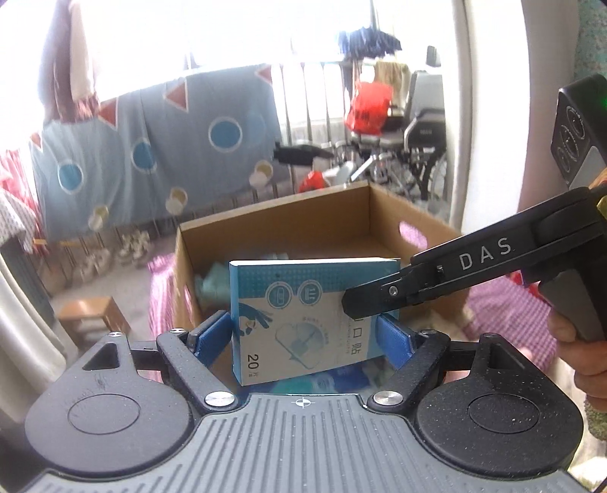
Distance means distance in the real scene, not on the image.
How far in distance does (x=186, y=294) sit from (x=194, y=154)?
145.7cm

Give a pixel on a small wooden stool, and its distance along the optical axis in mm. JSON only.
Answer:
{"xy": [91, 317], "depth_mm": 845}

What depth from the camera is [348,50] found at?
51.16 inches

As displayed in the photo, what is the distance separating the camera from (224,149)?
1619 millimetres

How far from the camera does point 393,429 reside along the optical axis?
5.1cm

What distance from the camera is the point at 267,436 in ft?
0.162

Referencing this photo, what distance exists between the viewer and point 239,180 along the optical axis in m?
1.745

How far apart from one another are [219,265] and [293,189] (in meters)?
1.576

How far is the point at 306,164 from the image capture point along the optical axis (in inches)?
55.65

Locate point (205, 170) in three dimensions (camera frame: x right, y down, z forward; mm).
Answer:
(-603, -489, 1629)

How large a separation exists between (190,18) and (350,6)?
1165mm

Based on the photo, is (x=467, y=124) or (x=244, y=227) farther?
(x=467, y=124)

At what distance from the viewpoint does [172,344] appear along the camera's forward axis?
0.272ft

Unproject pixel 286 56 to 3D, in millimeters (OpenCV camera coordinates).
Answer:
(-118, -1252, 1538)

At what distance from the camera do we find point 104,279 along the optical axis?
1.368 m

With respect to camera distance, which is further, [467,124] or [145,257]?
[145,257]

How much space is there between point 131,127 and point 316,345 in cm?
173.5

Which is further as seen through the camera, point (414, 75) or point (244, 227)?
point (414, 75)
